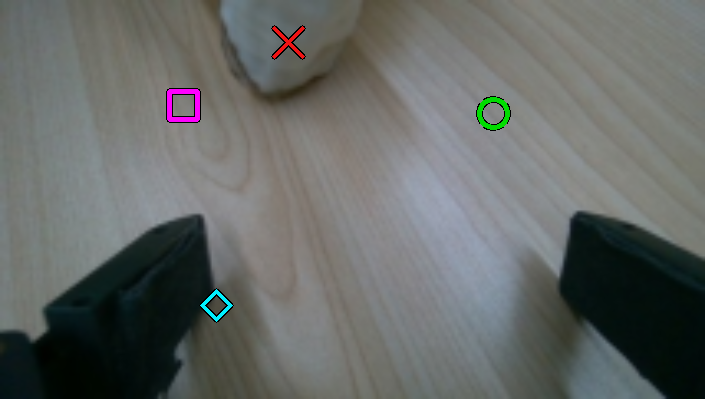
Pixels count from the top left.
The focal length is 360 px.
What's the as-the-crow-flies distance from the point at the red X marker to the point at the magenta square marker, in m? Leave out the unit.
0.046
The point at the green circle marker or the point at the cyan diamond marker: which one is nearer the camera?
point at the cyan diamond marker
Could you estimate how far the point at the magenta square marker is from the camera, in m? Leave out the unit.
0.124
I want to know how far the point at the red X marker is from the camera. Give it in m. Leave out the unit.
0.105
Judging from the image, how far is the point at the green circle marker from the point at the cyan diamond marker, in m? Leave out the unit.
0.104
